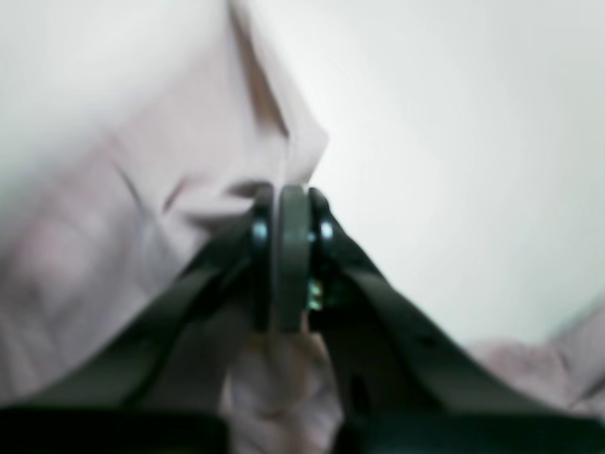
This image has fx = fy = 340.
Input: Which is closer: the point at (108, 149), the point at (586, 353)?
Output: point at (108, 149)
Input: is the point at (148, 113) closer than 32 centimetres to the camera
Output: Yes.
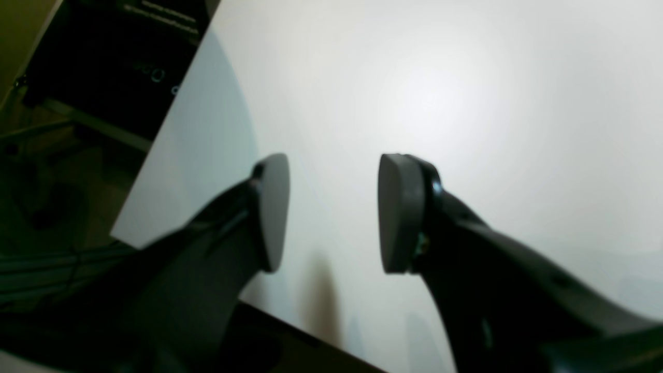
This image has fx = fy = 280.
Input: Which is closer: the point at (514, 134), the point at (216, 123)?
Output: point at (514, 134)
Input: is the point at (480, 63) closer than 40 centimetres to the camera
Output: Yes.
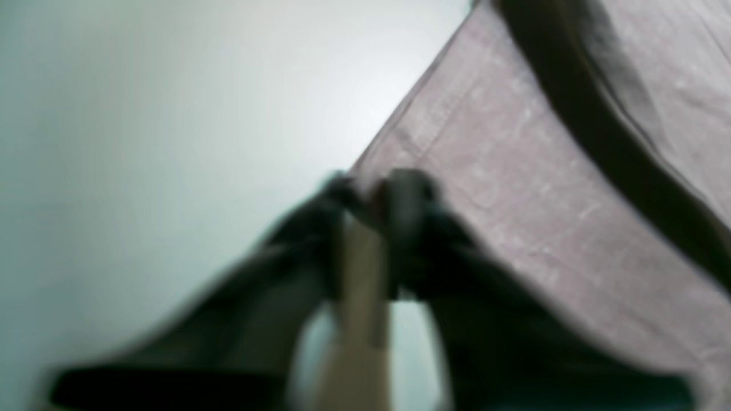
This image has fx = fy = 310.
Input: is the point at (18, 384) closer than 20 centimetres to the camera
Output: Yes.
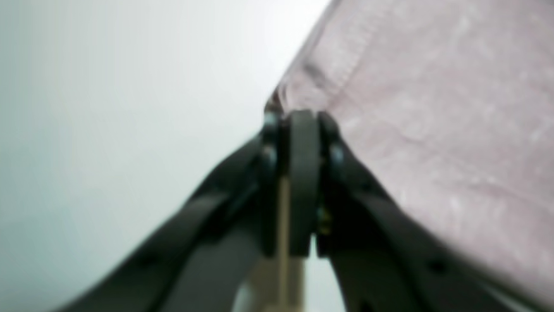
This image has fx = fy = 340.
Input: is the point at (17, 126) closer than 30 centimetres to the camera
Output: Yes.
